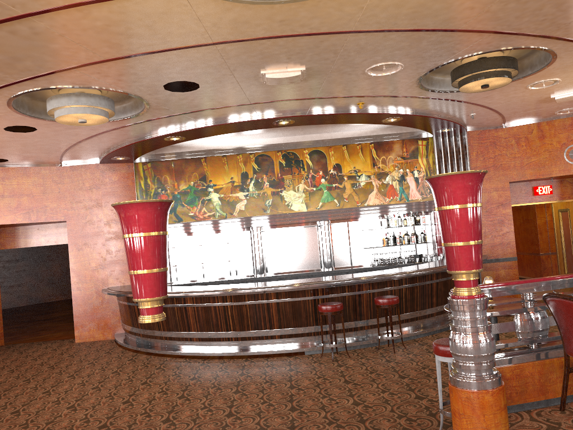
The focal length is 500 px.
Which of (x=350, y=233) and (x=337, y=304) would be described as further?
(x=350, y=233)

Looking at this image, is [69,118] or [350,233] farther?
[350,233]

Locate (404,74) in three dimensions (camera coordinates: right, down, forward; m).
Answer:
(1.47, -1.83, 6.16)

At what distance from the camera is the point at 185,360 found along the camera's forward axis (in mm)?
7551

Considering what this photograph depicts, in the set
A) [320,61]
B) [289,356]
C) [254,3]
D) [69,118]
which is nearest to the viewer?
[254,3]

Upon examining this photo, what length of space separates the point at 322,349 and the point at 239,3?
495cm

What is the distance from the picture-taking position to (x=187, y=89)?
270 inches

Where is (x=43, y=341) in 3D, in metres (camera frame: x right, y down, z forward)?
(-5.28, 2.59, 10.77)

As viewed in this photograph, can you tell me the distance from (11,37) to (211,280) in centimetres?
662

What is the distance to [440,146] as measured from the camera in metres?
10.2

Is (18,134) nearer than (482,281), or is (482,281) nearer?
(18,134)

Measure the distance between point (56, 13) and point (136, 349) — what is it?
234 inches

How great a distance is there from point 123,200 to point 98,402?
5.21 meters

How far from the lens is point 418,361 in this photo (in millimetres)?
6340

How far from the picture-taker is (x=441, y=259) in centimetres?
947

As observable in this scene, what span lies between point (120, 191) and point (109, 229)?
2.67 ft

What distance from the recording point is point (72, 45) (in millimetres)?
4442

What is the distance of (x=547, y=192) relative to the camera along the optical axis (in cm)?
1045

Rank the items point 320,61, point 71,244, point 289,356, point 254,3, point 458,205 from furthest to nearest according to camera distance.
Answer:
point 71,244
point 289,356
point 320,61
point 254,3
point 458,205

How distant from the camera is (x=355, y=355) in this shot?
6.91 meters

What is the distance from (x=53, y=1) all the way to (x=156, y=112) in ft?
10.5

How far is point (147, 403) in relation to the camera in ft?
18.3

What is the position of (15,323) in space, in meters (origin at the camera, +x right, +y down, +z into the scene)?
(-7.82, 2.93, 14.32)
